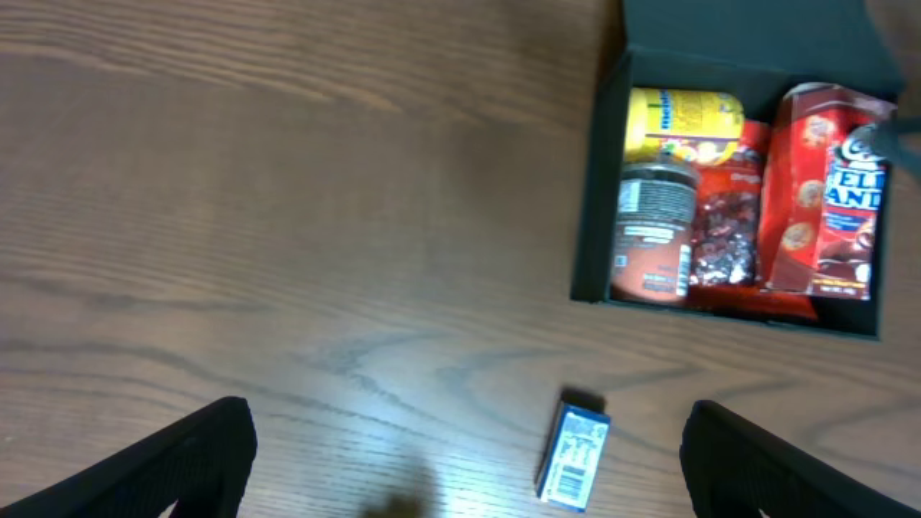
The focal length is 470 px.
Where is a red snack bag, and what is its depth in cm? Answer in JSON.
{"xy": [826, 173], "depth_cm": 31.2}
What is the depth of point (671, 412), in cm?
39.0
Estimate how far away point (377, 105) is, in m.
0.40
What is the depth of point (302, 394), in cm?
38.5
